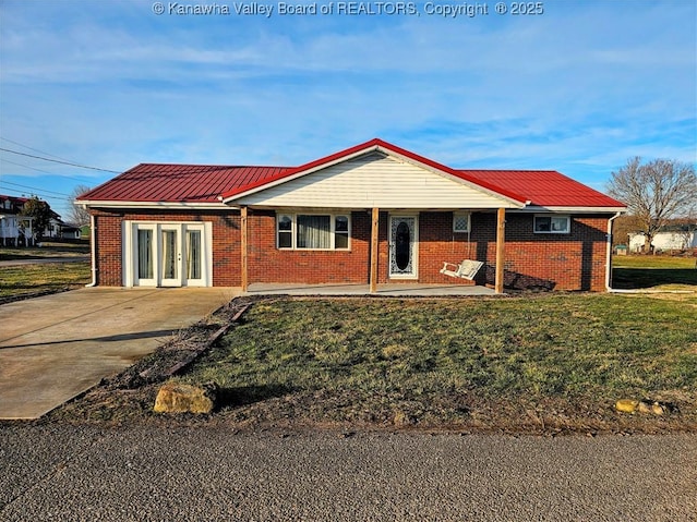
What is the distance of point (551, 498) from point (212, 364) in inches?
175

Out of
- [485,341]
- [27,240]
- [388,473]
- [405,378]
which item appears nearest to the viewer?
[388,473]

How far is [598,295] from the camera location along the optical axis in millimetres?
14047

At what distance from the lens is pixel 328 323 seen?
9.45 meters

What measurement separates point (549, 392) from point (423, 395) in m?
1.34

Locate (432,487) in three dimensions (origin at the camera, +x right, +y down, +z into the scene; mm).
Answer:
(558, 1506, 3383)

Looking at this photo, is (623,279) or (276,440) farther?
(623,279)

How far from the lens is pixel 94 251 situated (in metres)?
15.4

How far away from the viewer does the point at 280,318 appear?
9.91m

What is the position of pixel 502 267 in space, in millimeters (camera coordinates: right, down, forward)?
(4218, 179, 13965)

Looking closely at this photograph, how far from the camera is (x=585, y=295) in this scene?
46.1 feet

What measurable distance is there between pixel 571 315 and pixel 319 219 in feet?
25.9

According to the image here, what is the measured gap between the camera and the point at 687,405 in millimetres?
5087

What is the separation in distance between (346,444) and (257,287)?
10848mm

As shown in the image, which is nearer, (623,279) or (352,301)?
(352,301)

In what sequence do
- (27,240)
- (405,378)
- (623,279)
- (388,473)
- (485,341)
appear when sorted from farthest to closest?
(27,240) → (623,279) → (485,341) → (405,378) → (388,473)

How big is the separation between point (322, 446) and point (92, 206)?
13.7 meters

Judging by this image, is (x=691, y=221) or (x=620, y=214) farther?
(x=691, y=221)

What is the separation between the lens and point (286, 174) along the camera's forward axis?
12887 millimetres

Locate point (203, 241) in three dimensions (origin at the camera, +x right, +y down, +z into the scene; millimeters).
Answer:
(-4471, -606, 15690)

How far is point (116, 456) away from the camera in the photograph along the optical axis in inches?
151

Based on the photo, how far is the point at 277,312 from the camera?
10.7m

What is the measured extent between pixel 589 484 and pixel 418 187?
408 inches
